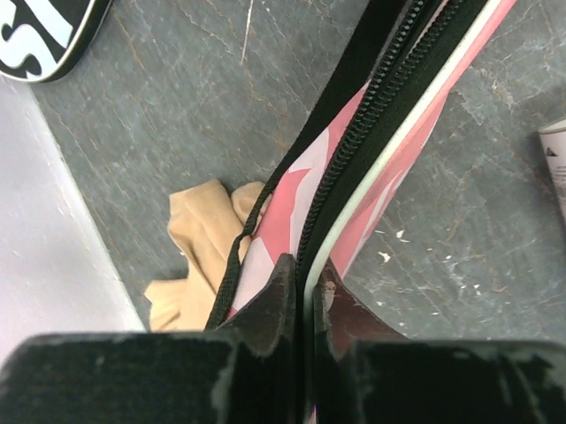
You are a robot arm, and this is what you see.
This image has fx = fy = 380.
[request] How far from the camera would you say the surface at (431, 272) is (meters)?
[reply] 0.31 meters
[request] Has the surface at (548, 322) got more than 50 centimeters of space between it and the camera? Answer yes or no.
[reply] no
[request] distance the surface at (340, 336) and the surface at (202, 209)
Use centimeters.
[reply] 29 centimeters
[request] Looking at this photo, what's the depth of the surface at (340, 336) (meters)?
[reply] 0.07 meters
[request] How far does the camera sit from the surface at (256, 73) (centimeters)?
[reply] 34 centimeters
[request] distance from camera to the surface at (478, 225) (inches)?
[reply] 11 inches
